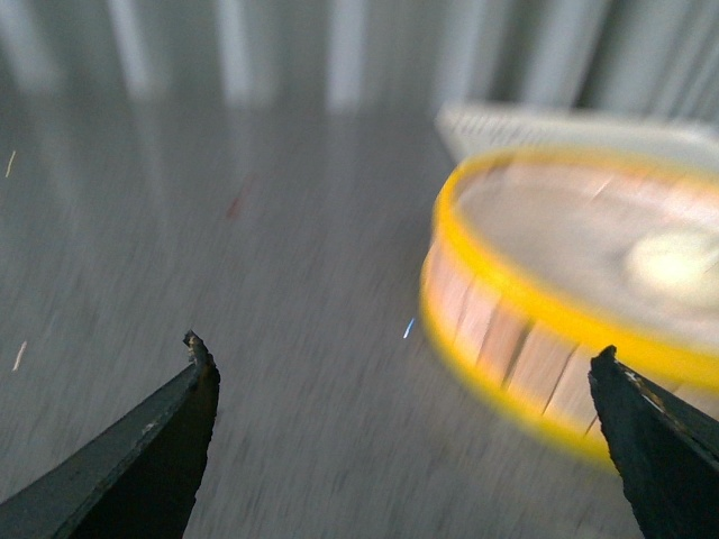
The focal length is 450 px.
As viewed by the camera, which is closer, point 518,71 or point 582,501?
point 582,501

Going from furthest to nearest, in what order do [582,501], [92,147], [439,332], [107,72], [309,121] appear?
1. [107,72]
2. [309,121]
3. [92,147]
4. [439,332]
5. [582,501]

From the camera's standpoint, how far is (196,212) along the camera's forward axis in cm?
33.6

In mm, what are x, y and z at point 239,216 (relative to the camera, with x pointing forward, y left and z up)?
(335, 89, 45)

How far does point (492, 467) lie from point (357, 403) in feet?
0.204

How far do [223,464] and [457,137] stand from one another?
45.4 cm

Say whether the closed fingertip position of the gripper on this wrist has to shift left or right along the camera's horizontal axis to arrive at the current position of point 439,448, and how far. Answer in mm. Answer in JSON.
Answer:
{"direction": "right", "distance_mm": 23}

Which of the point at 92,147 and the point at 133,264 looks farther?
the point at 92,147

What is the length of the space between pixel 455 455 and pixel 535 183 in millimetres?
211

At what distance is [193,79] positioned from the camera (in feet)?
2.075

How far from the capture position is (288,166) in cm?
41.8

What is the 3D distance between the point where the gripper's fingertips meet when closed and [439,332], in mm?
143

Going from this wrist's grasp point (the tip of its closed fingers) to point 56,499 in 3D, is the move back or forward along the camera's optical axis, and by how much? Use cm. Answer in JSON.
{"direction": "back", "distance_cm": 4.2}

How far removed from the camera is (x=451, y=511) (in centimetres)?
16.5

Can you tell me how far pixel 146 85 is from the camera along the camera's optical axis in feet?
2.031

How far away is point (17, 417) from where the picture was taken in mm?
186

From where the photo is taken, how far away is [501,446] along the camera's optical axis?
18.9 centimetres

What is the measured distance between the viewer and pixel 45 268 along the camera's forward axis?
26.8 centimetres

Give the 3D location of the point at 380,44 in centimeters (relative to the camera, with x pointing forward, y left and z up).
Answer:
(58.9, -2.8, 30.7)

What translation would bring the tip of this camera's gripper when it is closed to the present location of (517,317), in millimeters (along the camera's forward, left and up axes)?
(87, -56, 1)

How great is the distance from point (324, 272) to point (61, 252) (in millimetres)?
169

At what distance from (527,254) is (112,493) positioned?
0.802ft

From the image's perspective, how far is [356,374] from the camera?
216 mm

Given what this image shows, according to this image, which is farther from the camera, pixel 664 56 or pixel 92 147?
pixel 664 56

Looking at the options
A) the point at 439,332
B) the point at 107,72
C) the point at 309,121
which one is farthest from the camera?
the point at 107,72

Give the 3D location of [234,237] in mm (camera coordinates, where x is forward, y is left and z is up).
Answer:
(311, 86, 27)

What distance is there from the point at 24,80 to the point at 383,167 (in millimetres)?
539
